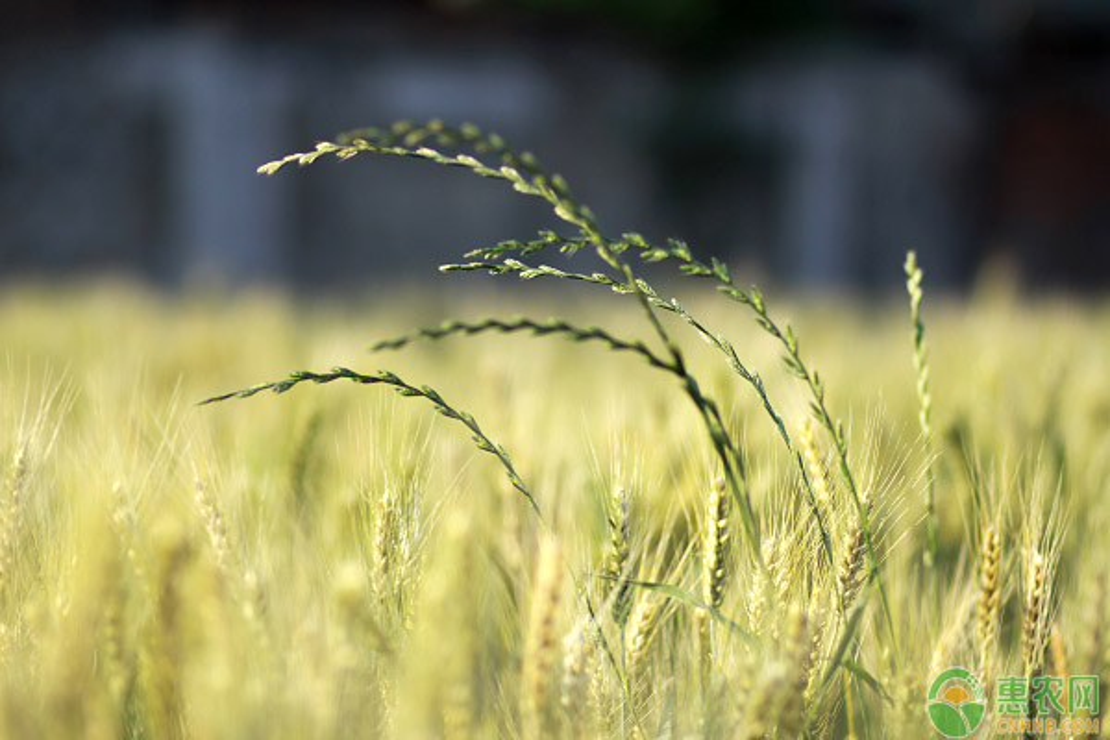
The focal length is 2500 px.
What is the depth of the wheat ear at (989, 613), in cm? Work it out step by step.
Edges: (992, 525), (984, 681)
Actual span ~ 9.8 cm
Apparent span = sqrt((992 - 984)**2 + (681 - 525)**2) = 156 px
Depth = focal length * actual span / apparent span = 2500 * 9.8 / 156 = 157.1 cm
